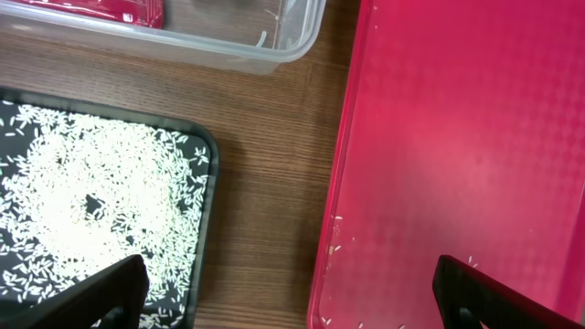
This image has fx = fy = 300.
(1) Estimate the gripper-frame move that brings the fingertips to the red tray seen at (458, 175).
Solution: 0.16 m to the right, 0.06 m down, 0.18 m forward
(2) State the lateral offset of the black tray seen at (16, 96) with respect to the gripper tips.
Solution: 0.20 m to the left
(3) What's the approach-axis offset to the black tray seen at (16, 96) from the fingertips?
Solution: about 0.14 m
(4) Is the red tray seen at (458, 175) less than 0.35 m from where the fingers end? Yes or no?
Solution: yes
